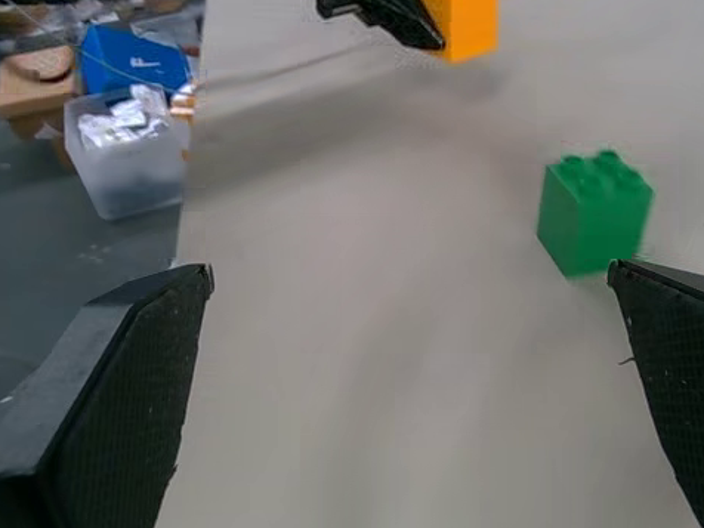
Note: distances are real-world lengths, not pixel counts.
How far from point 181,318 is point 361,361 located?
0.434ft

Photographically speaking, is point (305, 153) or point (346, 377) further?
point (305, 153)

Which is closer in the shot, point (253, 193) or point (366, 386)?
point (366, 386)

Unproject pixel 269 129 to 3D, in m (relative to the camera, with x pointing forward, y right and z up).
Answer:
(0.364, -0.051, 0.085)

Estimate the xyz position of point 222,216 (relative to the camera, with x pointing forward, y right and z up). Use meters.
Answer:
(0.298, -0.065, 0.024)

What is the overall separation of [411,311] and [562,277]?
67 mm

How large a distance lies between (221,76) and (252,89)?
40 mm

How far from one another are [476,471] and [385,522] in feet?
0.103

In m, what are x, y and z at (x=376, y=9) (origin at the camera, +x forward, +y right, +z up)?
(0.345, 0.014, 0.155)

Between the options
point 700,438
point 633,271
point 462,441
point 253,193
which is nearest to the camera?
point 700,438

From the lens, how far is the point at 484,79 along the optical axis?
1.293 ft

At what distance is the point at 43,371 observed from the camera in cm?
6.6

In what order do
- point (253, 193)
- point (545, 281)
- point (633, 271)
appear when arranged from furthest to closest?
point (253, 193) → point (545, 281) → point (633, 271)

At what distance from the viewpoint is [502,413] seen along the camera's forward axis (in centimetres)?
19.2

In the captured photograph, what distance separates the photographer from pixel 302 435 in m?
0.194

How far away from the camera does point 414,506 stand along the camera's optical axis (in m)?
0.172

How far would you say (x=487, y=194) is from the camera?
0.291m

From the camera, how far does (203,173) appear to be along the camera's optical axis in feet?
1.079

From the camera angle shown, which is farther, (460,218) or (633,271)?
(460,218)

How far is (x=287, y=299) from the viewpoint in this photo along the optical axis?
244 mm

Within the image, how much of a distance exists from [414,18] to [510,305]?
193 mm

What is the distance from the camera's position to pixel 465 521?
166 millimetres

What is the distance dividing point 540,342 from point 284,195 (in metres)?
0.155
